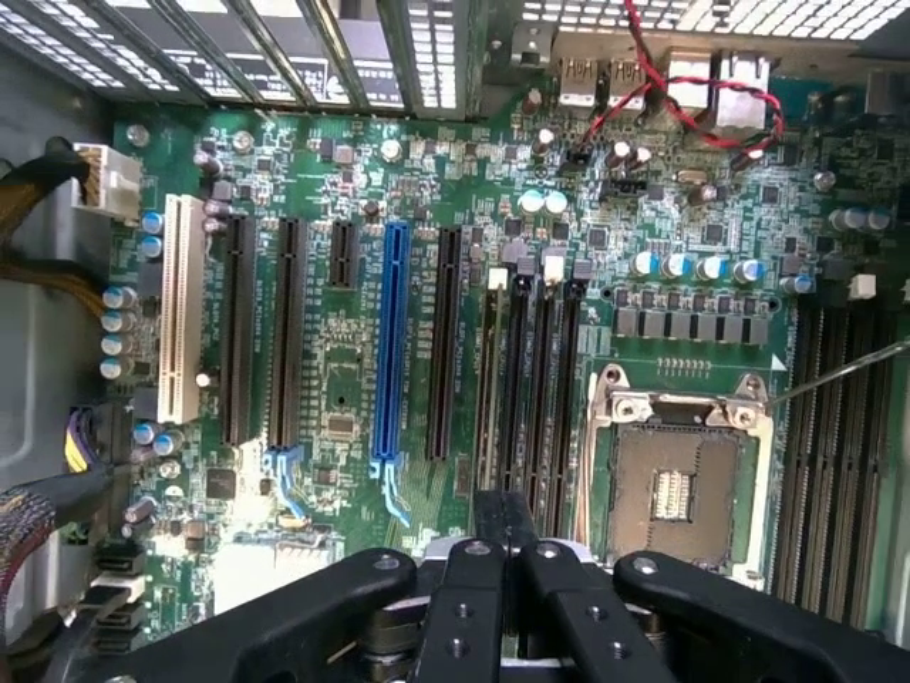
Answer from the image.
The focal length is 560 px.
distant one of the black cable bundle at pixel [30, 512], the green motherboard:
green motherboard
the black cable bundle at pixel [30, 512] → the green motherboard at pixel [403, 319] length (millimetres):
130
